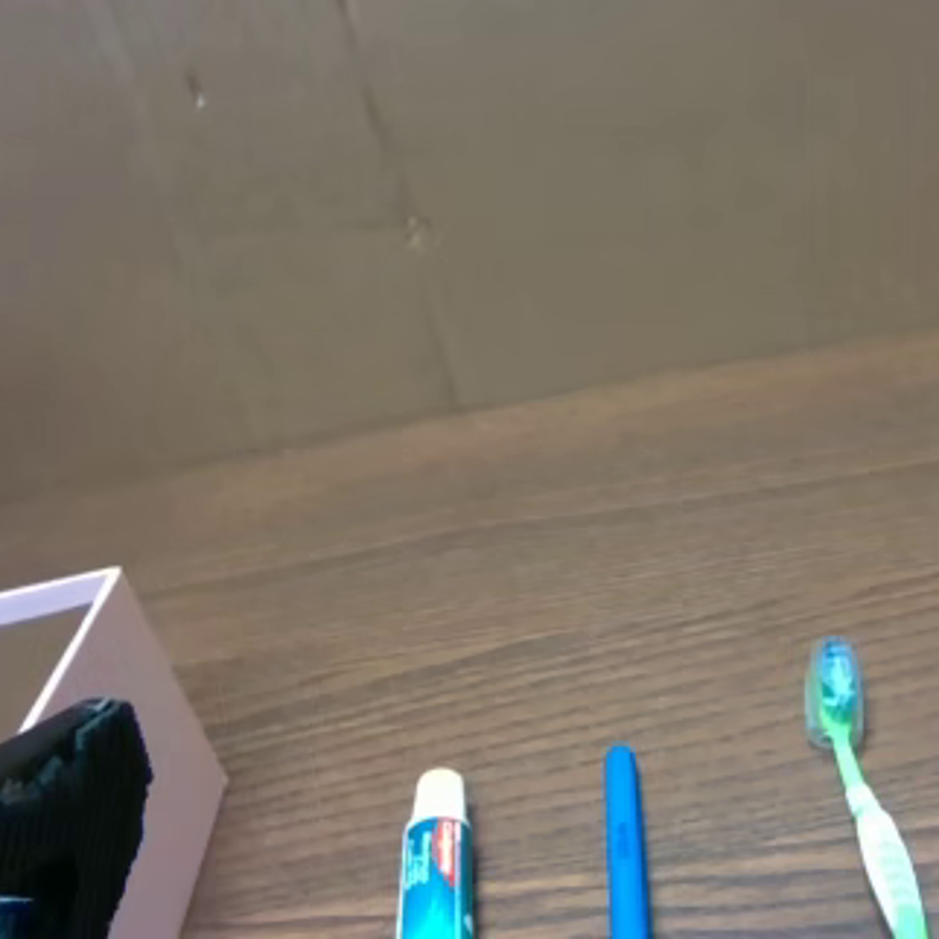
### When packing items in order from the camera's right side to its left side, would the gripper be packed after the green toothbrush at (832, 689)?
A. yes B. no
A.

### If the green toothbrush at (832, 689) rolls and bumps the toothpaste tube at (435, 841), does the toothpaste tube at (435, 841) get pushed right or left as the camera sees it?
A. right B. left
B.

